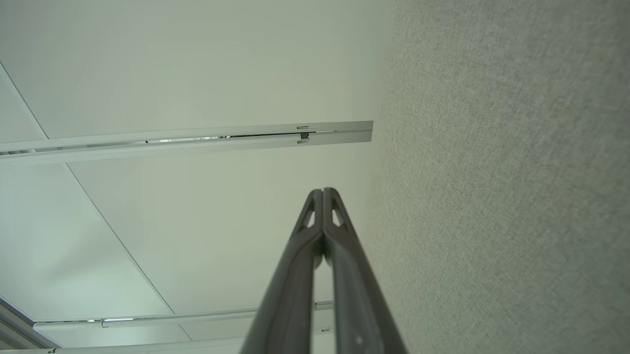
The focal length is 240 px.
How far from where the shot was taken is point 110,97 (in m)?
0.673

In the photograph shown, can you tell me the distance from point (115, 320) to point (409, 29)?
1584mm

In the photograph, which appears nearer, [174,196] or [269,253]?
[174,196]

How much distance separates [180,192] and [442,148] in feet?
2.573

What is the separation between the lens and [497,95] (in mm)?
143

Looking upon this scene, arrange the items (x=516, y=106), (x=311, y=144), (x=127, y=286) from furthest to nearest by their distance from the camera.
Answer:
(x=127, y=286)
(x=311, y=144)
(x=516, y=106)

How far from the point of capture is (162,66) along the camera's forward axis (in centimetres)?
63.7

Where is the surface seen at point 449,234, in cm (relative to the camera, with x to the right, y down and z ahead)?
(11.3, 4.8, 20.1)

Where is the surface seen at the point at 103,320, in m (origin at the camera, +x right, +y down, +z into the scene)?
(-1.000, 0.682, 1.113)

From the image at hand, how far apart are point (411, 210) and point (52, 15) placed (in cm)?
91.1

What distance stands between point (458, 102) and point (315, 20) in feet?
1.750

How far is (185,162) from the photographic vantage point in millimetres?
722

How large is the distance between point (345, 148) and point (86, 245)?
0.971m

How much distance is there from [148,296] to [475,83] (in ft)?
4.356

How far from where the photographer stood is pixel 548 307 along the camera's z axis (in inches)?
4.80

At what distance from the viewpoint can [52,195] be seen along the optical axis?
0.730 m

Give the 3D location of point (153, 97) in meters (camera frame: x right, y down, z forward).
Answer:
(-0.456, -0.228, 0.681)

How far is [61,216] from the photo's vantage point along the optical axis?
0.764m

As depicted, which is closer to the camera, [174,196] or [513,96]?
[513,96]

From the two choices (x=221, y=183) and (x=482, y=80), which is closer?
(x=482, y=80)

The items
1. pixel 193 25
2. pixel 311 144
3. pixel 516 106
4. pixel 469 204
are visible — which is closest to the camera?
pixel 516 106

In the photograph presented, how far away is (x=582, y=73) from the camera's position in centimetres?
9.8

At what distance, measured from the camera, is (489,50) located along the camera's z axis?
0.478 feet
